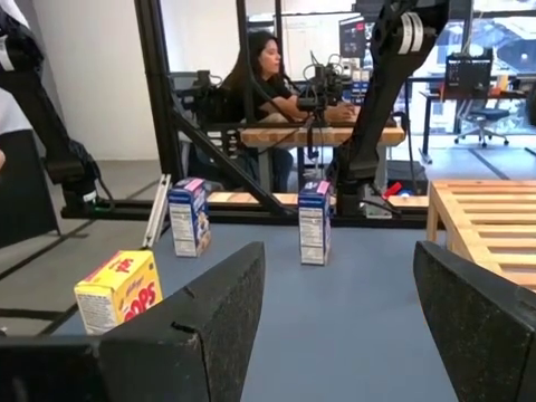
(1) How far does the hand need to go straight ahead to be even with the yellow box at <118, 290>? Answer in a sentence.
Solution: In the gripper's forward direction, the gap from the tips to the yellow box at <118, 290> measures 0.186 m.
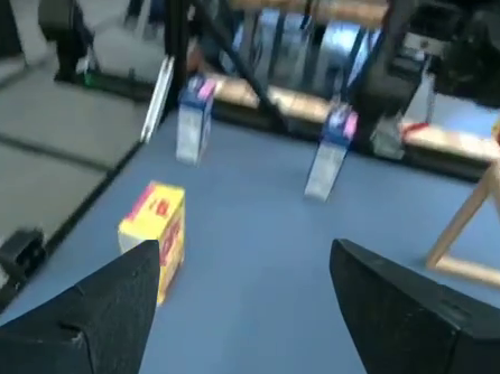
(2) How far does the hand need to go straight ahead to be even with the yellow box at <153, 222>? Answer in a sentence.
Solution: In the gripper's forward direction, the gap from the tips to the yellow box at <153, 222> measures 0.217 m.
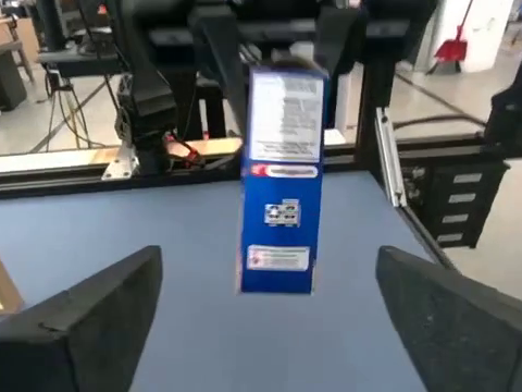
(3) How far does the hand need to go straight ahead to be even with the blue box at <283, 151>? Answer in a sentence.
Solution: In the gripper's forward direction, the gap from the tips to the blue box at <283, 151> measures 0.074 m.
